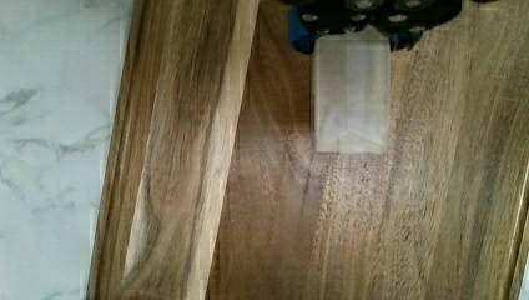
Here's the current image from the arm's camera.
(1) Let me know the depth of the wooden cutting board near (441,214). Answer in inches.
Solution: 11.2in
